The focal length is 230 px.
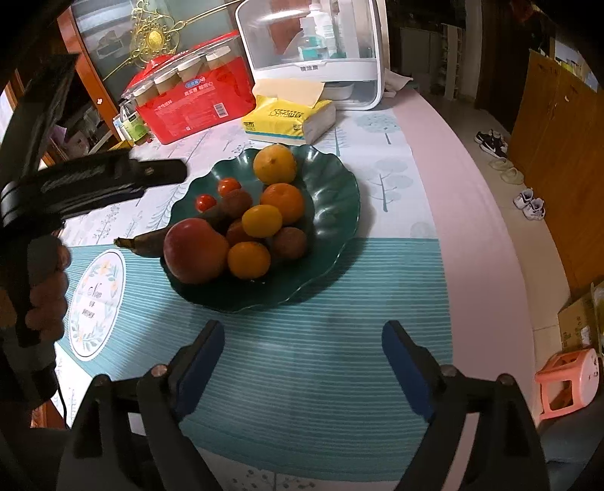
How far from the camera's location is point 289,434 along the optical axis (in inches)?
5.87

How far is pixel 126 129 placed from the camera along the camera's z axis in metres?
0.516

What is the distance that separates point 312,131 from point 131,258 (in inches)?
13.67

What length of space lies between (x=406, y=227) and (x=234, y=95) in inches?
18.22

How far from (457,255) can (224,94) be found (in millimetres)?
530

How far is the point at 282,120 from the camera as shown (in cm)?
30.7

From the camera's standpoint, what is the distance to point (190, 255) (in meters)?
0.184

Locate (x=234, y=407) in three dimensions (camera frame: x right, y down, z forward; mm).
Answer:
(-60, 130, 167)

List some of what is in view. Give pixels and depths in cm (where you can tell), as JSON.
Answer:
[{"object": "dark banana", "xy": [145, 244], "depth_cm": 21.1}, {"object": "round floral coaster", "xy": [96, 298]}]

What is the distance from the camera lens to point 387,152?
0.296m

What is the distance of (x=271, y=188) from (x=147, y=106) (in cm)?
46.8

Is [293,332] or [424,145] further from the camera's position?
[424,145]

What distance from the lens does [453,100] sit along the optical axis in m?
1.845

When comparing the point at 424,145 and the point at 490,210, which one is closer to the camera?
the point at 490,210

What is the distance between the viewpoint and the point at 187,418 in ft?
0.539

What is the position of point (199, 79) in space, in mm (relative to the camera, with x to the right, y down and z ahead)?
(-222, -387, 346)

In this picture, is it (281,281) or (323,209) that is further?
(323,209)

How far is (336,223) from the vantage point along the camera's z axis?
8.95 inches
